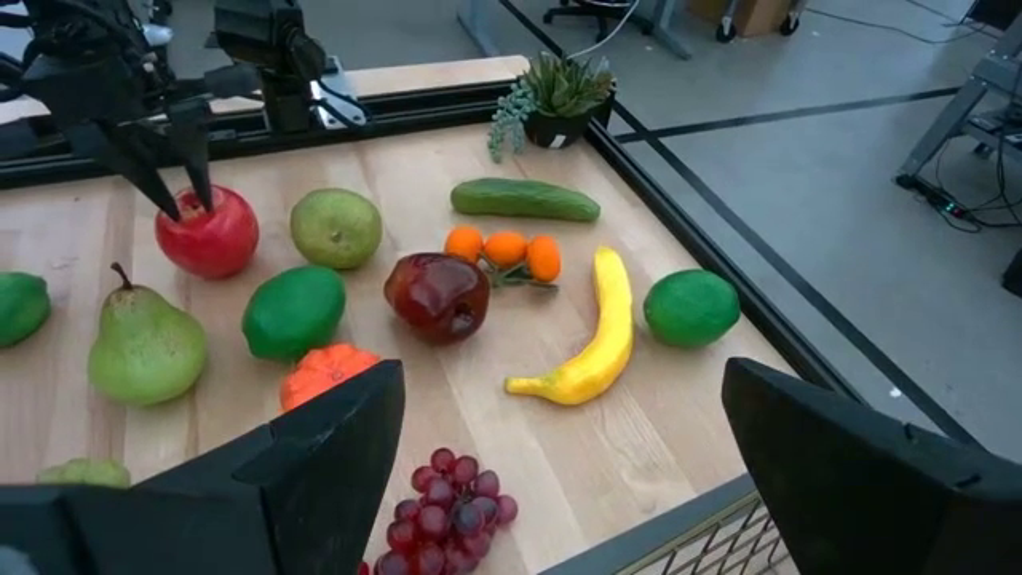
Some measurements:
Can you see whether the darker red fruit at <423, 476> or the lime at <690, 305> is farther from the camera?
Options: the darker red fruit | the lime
the lime
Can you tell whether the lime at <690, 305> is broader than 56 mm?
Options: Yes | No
Yes
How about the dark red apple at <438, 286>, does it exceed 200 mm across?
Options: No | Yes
No
